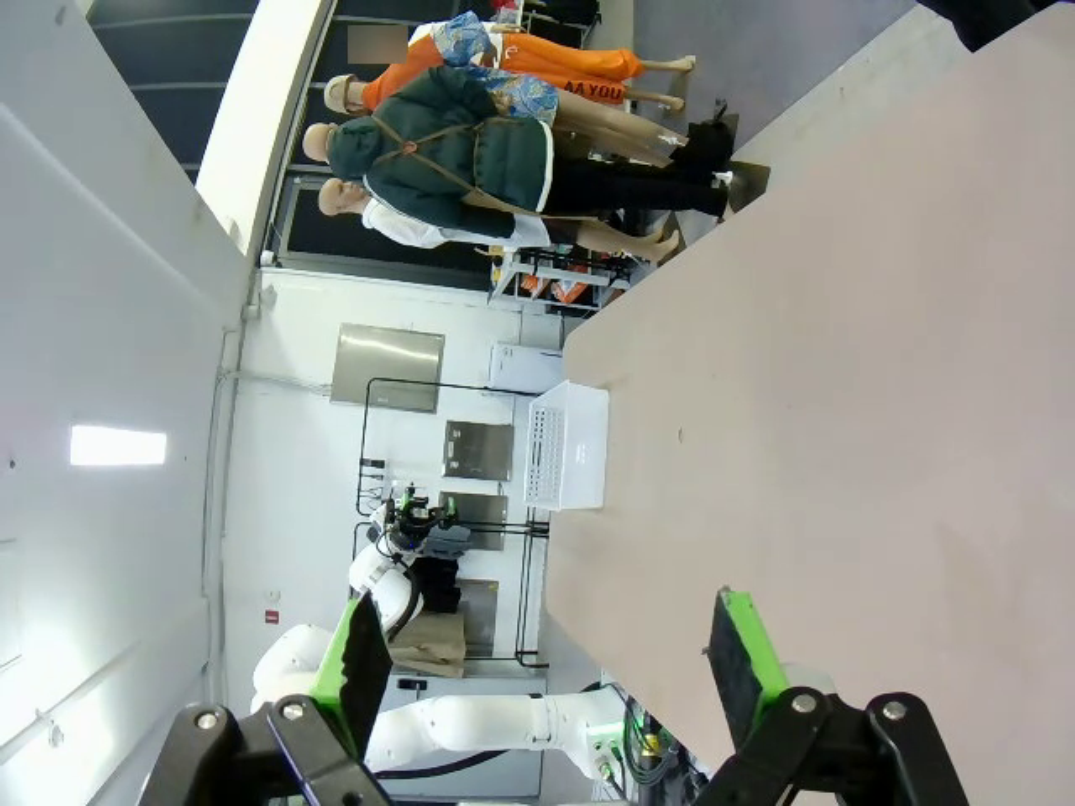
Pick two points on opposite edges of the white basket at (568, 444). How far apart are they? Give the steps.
True span ≈ 20.6 cm
Opposite edges: (564, 510), (570, 382)
Apparent span = sqrt((570 - 564)^2 + (510 - 382)^2) = 128 px
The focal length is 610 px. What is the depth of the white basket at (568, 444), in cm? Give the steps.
Depth = focal length * true span / apparent span = 610 * 20.6 / 128 = 98.2 cm
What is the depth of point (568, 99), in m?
2.18
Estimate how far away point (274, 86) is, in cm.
370.2
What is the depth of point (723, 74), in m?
2.30
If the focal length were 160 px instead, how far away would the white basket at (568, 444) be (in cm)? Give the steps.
Depth = focal length * true span / apparent span = 160 * 20.6 / 128 = 25.8 cm
